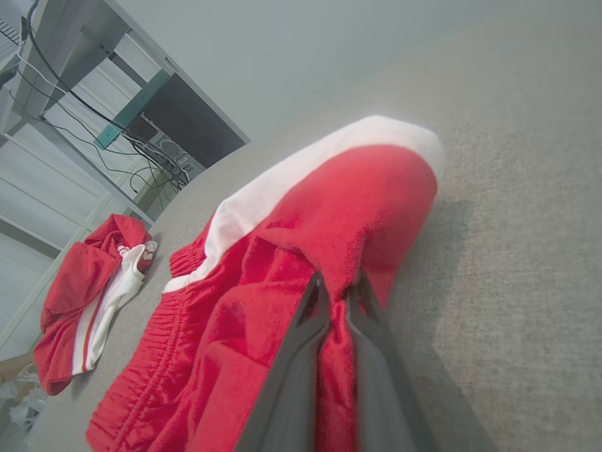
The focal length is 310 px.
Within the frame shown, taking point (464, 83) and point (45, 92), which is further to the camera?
point (45, 92)

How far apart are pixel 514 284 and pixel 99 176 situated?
1.64 meters

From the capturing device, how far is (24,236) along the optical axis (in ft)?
5.90

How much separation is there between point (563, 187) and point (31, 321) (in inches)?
91.07

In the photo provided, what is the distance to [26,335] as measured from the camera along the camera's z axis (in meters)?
1.72

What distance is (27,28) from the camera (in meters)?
0.86

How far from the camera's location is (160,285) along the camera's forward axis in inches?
12.30

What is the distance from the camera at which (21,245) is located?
179.1 centimetres

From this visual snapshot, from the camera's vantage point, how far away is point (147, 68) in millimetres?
1775

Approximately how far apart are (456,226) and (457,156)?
0.144ft

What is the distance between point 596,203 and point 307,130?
0.26 meters

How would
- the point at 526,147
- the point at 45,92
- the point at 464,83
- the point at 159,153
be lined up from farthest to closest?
the point at 159,153 → the point at 45,92 → the point at 464,83 → the point at 526,147

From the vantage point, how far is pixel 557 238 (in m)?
0.09

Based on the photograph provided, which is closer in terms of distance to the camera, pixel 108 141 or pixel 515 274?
pixel 515 274

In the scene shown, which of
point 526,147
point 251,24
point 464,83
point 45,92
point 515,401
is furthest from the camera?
point 45,92

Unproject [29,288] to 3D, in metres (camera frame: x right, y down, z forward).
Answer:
(-1.480, 0.344, 1.774)

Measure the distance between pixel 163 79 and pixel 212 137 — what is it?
30.8 centimetres

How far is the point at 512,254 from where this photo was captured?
0.329 feet

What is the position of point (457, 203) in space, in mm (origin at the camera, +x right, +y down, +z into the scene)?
(68, -10, 129)

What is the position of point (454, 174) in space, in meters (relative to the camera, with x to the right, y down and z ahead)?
(0.072, -0.024, 0.141)

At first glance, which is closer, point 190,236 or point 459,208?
point 459,208

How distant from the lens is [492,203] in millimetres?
118

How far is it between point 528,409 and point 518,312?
0.03 m
